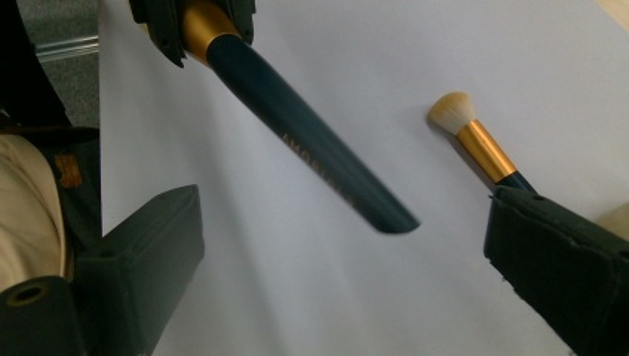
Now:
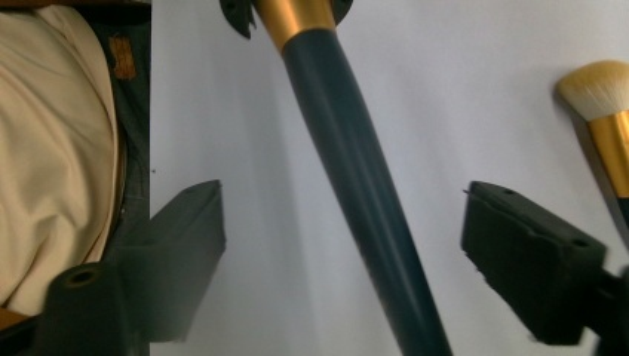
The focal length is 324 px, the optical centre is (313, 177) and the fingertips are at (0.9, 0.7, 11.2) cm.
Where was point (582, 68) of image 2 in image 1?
[437, 101]
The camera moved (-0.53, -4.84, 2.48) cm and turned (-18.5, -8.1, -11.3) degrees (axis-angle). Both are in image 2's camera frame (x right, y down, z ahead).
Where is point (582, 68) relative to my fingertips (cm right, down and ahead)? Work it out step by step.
In image 1: (437, 101)
Lens distortion: small
Corrected for the turn = (437, 101) rotated by (18.5, 8.1, 11.3) degrees = (542, 5)
Parallax in y = 5 - 68 = -63 px
Pixels from centre = 5 - 177 = -172 px
Depth = (focal length * move down - pixels from centre * move ahead) / parallax = (324 * (-4.84) - (-172) * 2.48) / (-63) = (-1568.16 - (-426.56)) / (-63) = -1141.6 / (-63) = 18.1 cm
Right of the camera: about 15.2 cm
Down from the camera: about -6.1 cm
From the fingertips = (right, down, depth) - fingertips = (15.2, -6.1, 18.1) - (0.9, 0.7, 11.2) = (14.3, -6.8, 6.9) cm
Would the fingertips close on that exact spot? no
